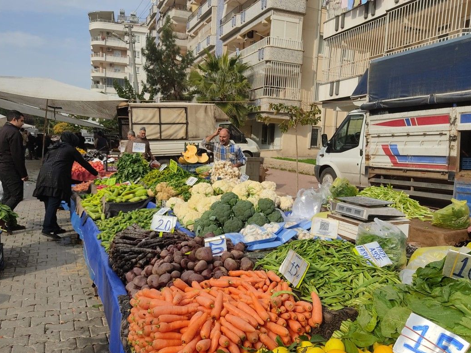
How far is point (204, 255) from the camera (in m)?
3.184
